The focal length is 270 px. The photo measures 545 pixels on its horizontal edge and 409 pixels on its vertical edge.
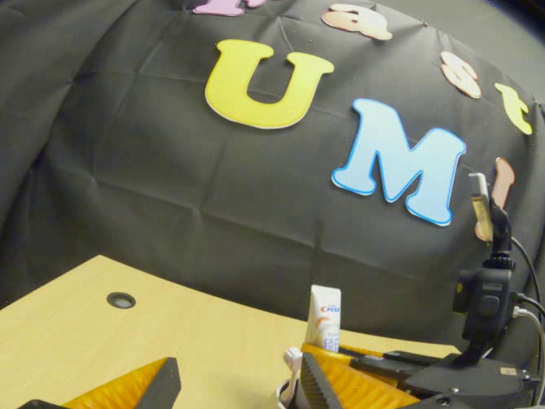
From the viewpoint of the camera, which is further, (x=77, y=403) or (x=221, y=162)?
(x=221, y=162)

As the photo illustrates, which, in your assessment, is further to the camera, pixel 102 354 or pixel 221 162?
pixel 221 162

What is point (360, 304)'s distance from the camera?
70.5cm

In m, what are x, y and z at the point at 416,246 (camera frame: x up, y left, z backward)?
(-0.126, -0.449, -0.709)

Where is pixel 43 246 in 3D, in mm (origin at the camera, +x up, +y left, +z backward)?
(-128, 778, -628)

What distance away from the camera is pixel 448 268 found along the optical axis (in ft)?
2.282

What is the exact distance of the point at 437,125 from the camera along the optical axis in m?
0.714

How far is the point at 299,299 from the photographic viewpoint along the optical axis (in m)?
0.689

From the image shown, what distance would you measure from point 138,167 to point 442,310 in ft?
3.520

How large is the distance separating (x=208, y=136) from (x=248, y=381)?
25.45 inches

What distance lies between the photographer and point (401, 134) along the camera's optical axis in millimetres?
695

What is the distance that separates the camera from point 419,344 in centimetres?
63.3

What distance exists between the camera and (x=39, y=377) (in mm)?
161

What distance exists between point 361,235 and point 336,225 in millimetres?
82

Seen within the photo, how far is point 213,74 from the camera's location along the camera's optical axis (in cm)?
65.5

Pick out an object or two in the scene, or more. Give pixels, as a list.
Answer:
- toothpaste tube (324, 318)
- toothbrush (292, 366)

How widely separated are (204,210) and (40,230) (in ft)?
1.976
